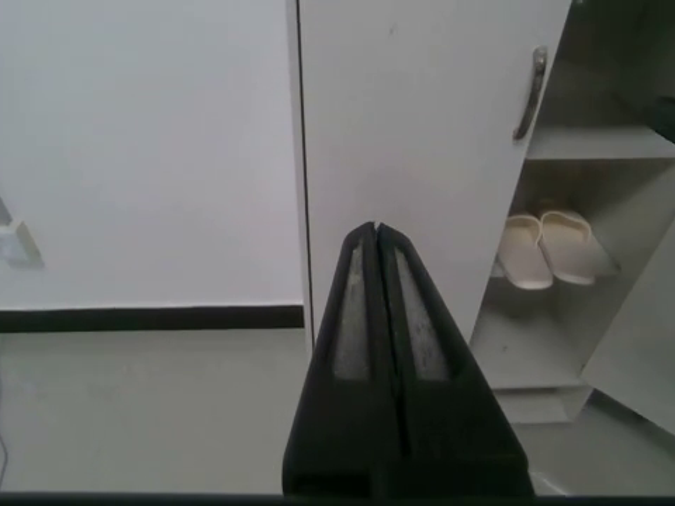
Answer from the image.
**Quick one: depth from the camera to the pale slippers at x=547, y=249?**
Approximately 67 cm

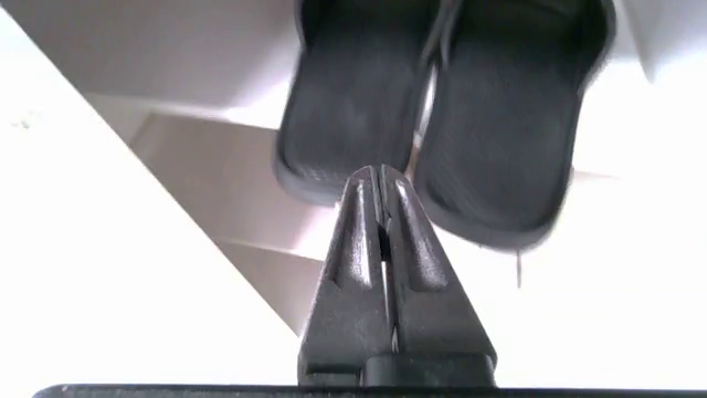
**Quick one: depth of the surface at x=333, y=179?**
Approximately 23 cm

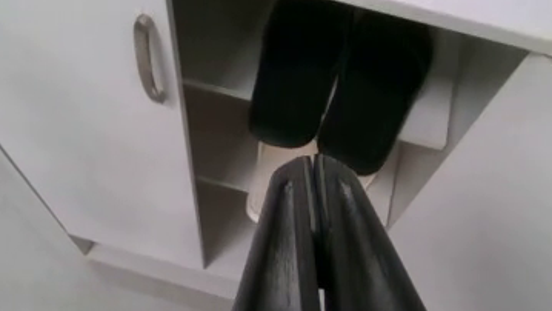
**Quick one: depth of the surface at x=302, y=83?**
Approximately 55 cm

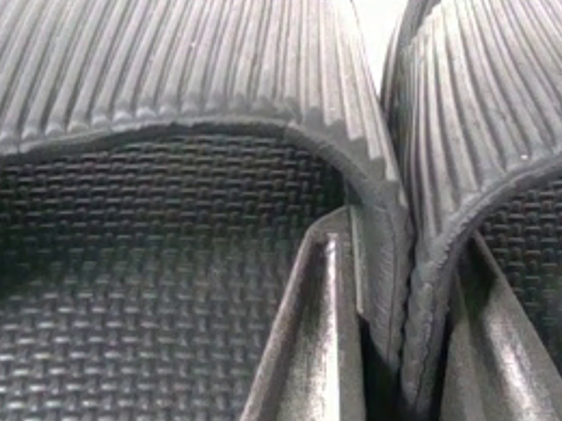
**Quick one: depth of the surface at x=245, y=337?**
Approximately 17 cm

